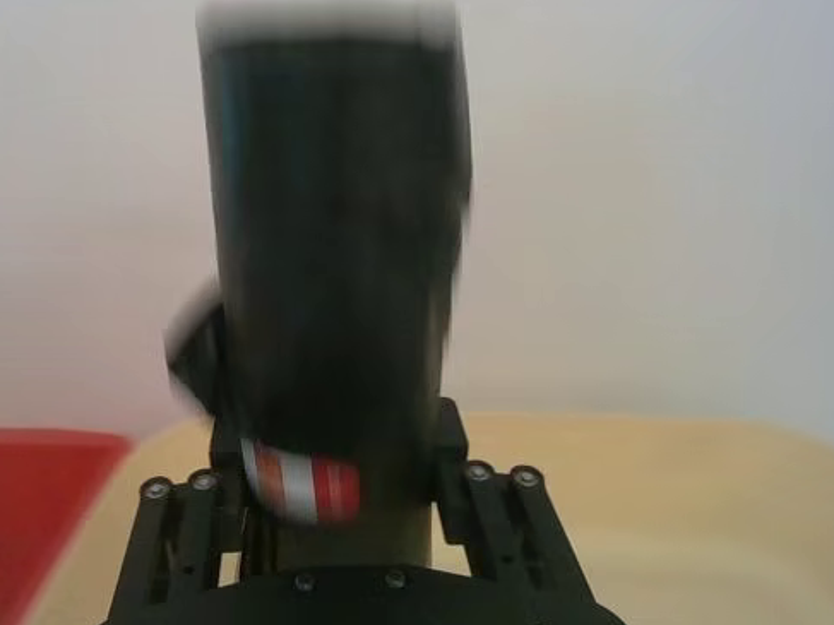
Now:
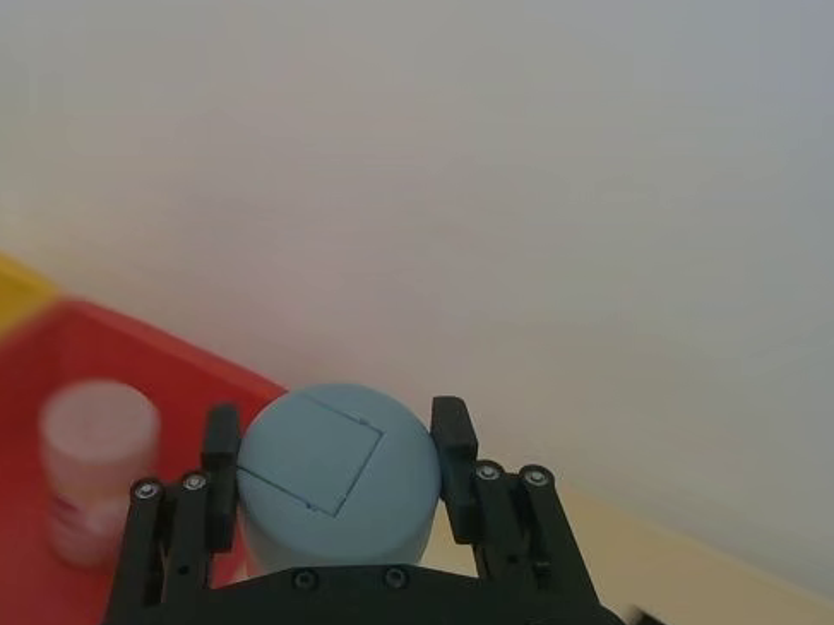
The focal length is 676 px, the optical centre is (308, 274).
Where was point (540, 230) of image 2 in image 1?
hidden
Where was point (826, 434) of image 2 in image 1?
[558, 290]
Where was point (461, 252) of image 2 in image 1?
hidden
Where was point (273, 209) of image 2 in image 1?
[69, 266]
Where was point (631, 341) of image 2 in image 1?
hidden
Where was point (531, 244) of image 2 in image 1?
hidden
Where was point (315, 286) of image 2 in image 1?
[130, 324]
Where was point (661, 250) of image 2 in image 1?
hidden
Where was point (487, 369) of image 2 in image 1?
hidden
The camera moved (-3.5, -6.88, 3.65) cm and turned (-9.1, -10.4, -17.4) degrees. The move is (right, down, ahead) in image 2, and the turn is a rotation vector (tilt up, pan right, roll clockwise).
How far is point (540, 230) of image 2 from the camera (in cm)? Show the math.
In image 1: hidden, so can't triangulate
Depth by eye ≈ 32.8 cm
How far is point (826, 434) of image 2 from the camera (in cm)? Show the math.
In image 1: (558, 290)
Lens distortion: small
Without the rotation = (558, 290) rotated by (9.1, 10.4, 17.4) degrees = (706, 281)
Parallax in y = 281 − 434 = -153 px
Pixels from centre = 281 − 274 = 7 px
Depth = (focal length × move down − pixels from centre × move ahead) ÷ parallax = (676 × (-6.88) − 7 × 3.65) ÷ (-153) = (-4650.88 − 25.55) ÷ (-153) = -4676.43 ÷ (-153) = 30.6 cm
